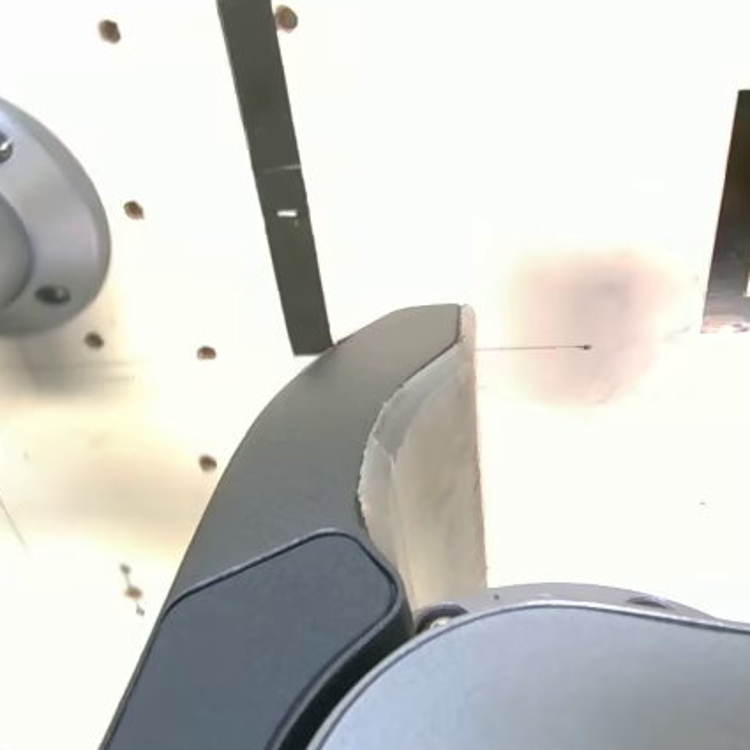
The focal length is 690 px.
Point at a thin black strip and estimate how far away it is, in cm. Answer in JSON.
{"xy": [246, 9], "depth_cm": 24.4}
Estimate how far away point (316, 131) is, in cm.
26.7
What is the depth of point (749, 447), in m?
0.356
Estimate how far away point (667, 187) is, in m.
0.282
